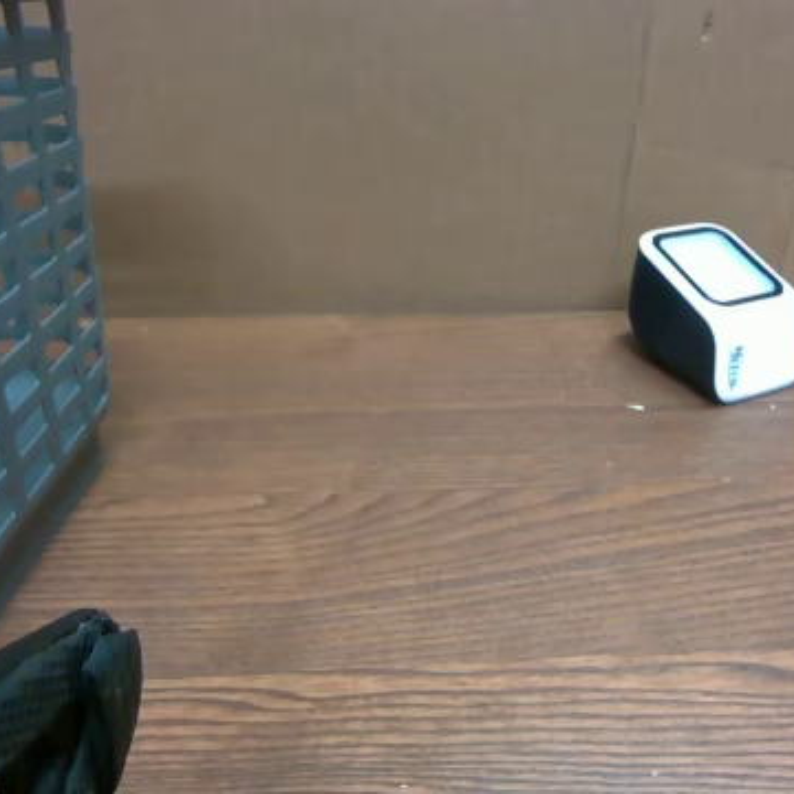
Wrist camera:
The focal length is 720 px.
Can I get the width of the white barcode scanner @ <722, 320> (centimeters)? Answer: ~10.0 cm
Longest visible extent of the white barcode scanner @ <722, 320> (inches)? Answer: ~5.6 in
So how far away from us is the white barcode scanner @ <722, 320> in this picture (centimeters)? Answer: ~46.8 cm
